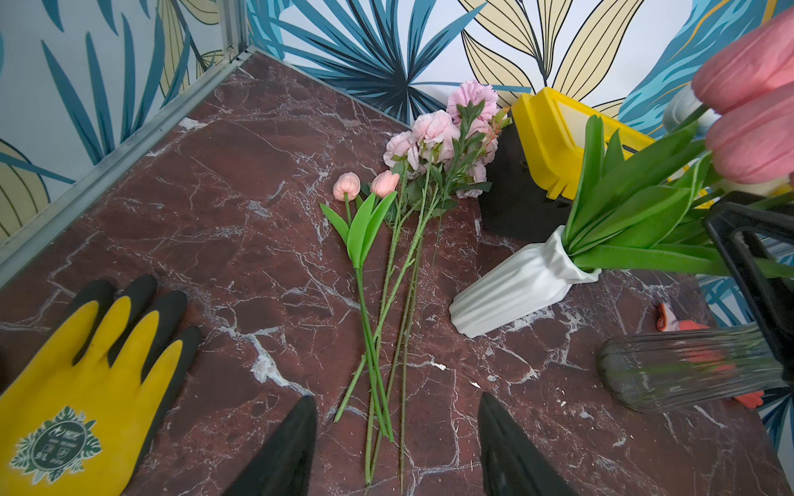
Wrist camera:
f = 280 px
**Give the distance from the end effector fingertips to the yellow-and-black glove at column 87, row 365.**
about 27.9 centimeters

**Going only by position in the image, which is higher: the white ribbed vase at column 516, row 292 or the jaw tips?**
the white ribbed vase at column 516, row 292

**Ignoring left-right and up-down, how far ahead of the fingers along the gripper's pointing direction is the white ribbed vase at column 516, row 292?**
about 17.4 centimeters

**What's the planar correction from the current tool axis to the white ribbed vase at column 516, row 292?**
right: 12.4 centimeters, down: 8.1 centimeters

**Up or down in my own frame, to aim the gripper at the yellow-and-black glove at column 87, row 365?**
down

